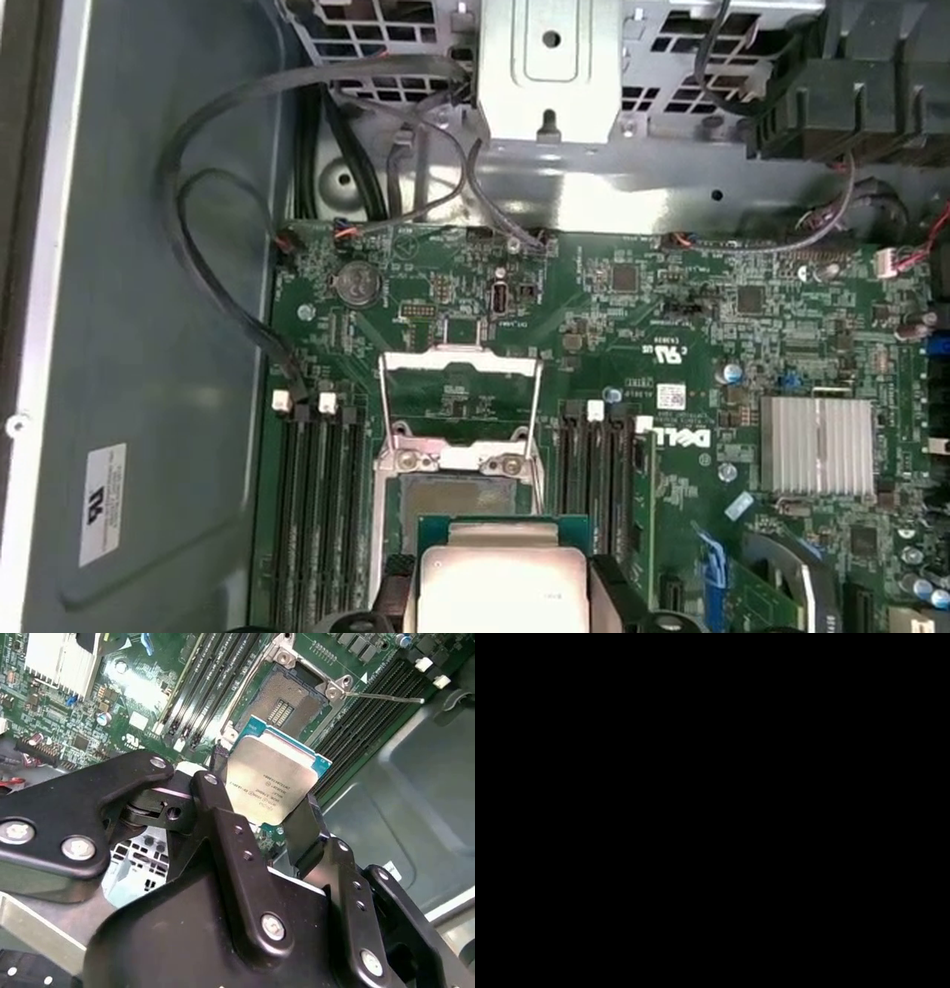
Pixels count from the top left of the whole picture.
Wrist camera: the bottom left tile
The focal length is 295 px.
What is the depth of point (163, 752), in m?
0.26
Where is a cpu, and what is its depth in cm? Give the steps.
Location: (276, 777)
Edge pixels: (229, 753), (302, 798)
Size in the image = sqrt((302 - 229)**2 + (798 - 753)**2) = 86 px
Physical size ~ 4.4 cm
Distance = focal length * physical size / size in the image = 295 * 4.4 / 86 = 15.1 cm
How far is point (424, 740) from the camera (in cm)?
22.0
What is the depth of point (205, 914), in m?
0.07
